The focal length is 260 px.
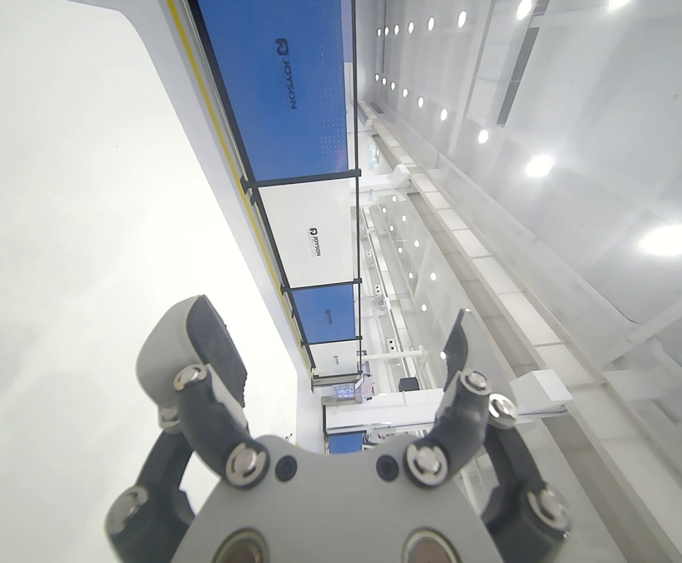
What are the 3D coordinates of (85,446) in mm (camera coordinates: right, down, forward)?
(-205, 120, 188)

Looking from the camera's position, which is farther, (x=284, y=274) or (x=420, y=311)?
(x=420, y=311)

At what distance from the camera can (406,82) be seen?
6.809 m

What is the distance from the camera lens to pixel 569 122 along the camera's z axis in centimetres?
304.7

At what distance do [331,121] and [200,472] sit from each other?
2346 millimetres

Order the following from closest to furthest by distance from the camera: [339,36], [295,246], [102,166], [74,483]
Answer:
[74,483] → [102,166] → [339,36] → [295,246]

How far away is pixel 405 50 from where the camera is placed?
649.6 centimetres

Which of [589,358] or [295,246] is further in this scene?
[589,358]

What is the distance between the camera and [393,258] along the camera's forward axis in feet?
24.718

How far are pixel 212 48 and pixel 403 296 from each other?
20.640 ft

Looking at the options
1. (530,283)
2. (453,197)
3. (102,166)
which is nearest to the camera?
(102,166)

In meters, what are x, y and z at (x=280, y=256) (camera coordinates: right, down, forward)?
(-0.627, -0.443, 2.622)

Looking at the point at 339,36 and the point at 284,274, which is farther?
the point at 284,274

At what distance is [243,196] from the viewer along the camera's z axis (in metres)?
2.186

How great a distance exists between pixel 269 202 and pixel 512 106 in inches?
175.60

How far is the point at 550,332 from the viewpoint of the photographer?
3.783 m

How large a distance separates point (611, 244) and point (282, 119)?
3.989m

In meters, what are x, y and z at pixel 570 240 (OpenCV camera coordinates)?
(3.283, -0.811, 3.333)

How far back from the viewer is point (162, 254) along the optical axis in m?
0.301

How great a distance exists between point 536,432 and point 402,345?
3049 mm

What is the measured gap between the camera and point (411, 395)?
425.5 centimetres

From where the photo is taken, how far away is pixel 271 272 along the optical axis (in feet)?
8.918

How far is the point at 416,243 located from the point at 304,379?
478.5 cm
